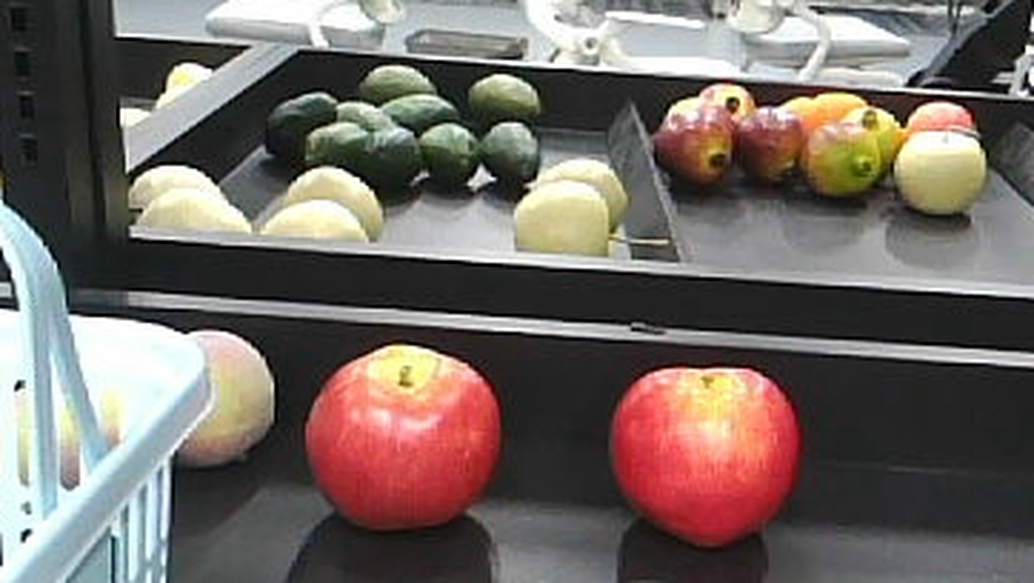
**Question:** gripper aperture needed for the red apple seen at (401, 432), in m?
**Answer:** 0.095 metres

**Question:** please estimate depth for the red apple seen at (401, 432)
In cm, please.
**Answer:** 68.9 centimetres

